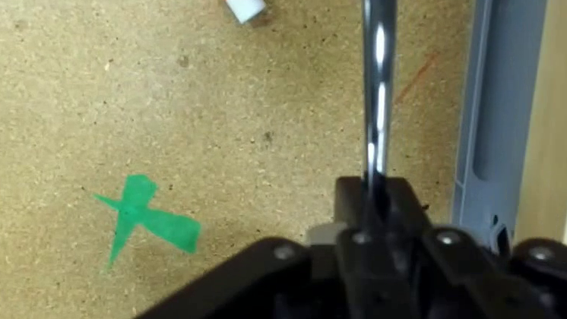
### If you measured from the camera, would point [222, 60] or point [375, 137] be closer?
Going with point [375, 137].

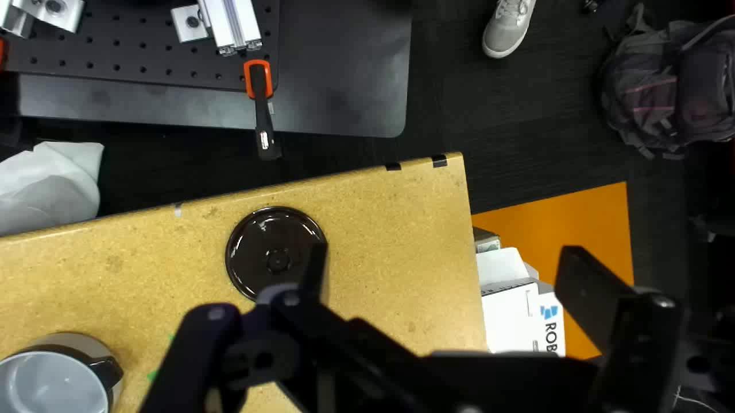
### If you measured from the camera, would point [375, 97] or point [653, 110] be closer?
Going with point [375, 97].

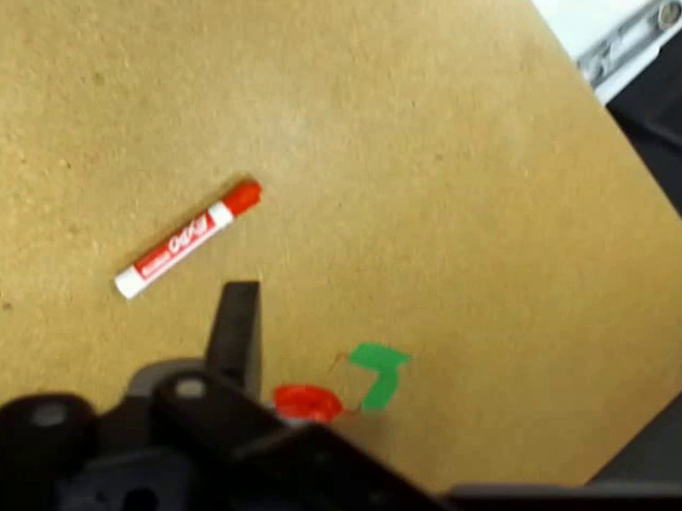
### If you measured from the camera, would point [206, 109] or point [27, 425] be closer?
Going with point [27, 425].

